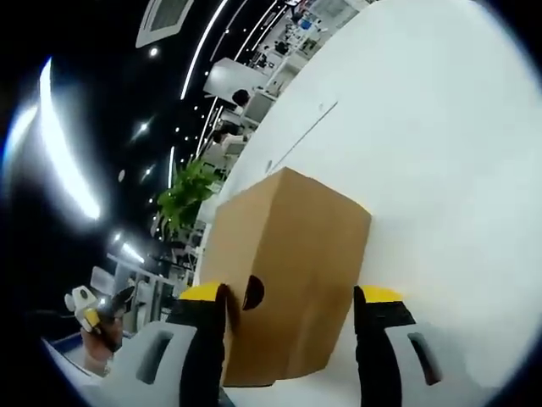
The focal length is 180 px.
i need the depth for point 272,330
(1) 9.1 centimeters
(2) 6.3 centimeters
(1)

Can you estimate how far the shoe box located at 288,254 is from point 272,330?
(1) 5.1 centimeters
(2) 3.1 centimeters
(1)

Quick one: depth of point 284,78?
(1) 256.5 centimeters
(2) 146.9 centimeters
(1)

